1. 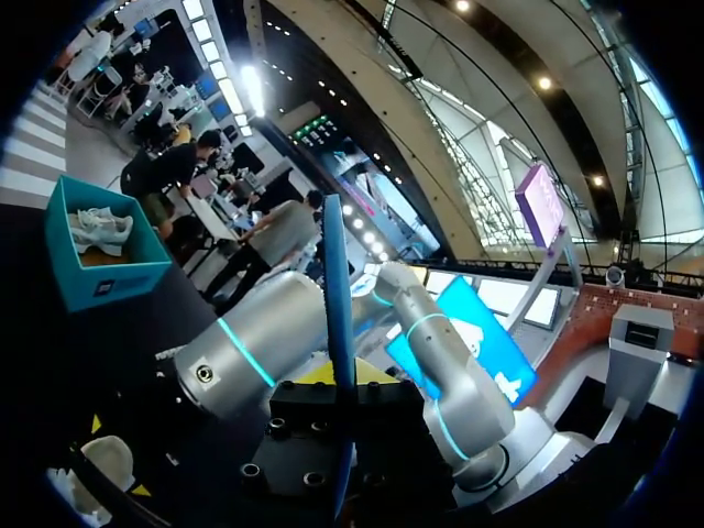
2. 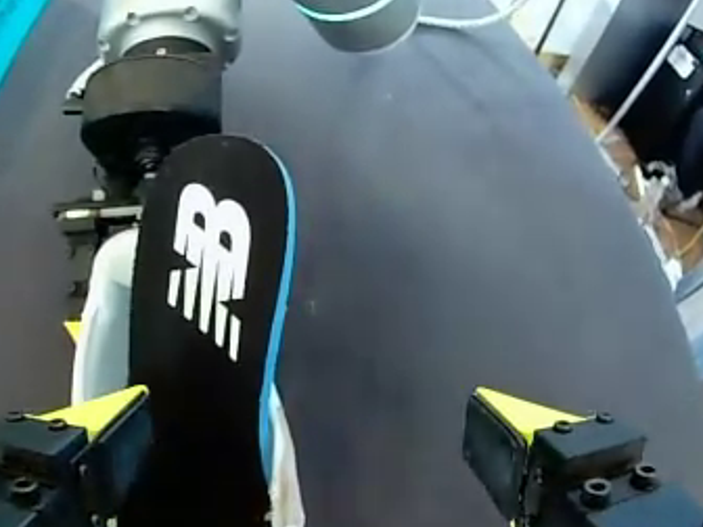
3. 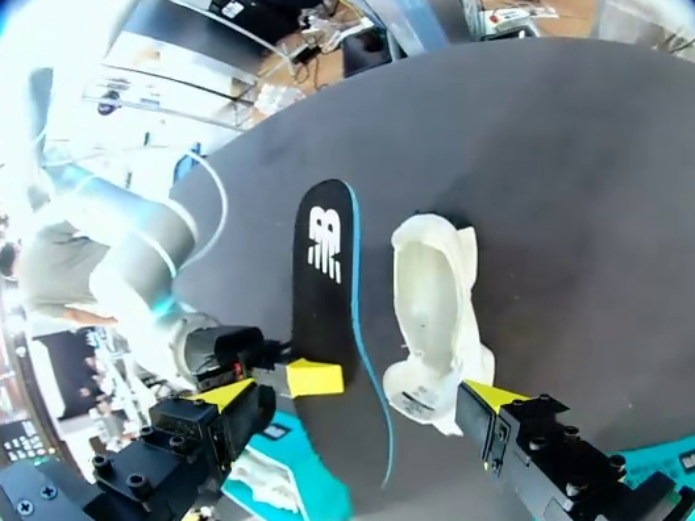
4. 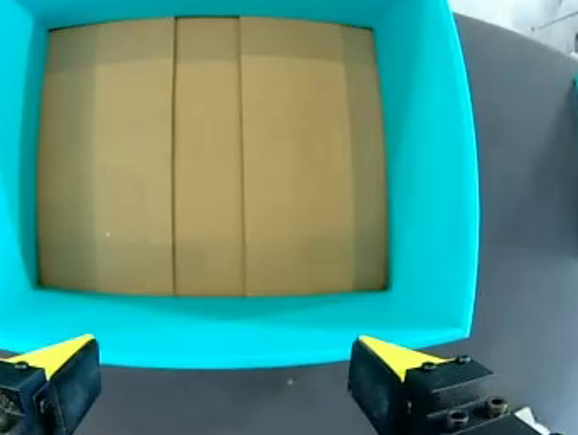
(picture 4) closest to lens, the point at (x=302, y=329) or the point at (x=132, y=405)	the point at (x=302, y=329)
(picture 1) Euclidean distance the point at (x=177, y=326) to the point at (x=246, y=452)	0.4 m
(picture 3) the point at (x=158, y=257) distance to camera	0.3 m
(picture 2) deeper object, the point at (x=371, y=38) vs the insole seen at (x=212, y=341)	the point at (x=371, y=38)
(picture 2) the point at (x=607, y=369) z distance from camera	0.3 m
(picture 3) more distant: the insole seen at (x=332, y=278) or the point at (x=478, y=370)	the point at (x=478, y=370)
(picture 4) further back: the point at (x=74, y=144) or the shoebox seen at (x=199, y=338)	the point at (x=74, y=144)
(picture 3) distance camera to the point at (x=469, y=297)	0.3 m
